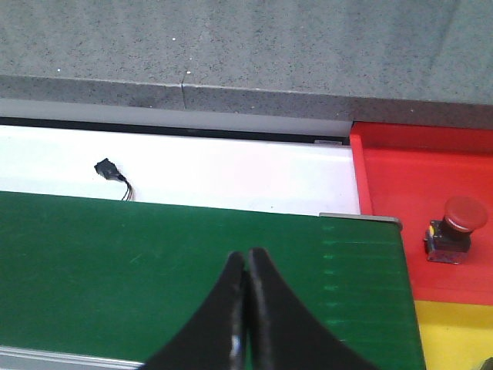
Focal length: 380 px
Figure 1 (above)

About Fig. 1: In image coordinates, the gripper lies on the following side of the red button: left.
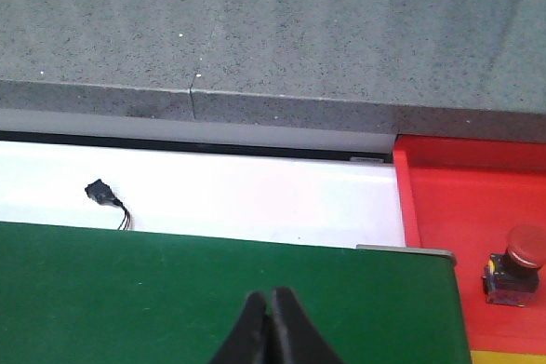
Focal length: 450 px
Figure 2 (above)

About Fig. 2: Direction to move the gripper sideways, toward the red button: right.
